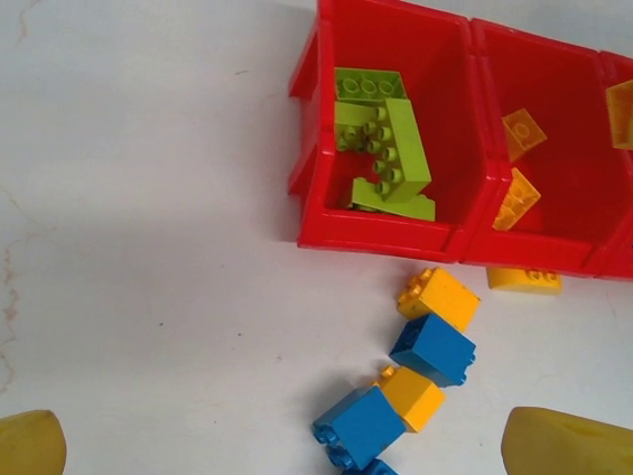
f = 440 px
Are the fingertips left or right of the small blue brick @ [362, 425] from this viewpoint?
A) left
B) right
A)
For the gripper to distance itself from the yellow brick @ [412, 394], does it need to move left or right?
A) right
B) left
B)
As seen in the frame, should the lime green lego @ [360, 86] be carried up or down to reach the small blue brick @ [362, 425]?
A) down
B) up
A)
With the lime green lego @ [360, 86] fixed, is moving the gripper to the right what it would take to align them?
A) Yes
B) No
A)
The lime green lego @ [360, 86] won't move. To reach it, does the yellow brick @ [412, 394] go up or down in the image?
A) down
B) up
B)
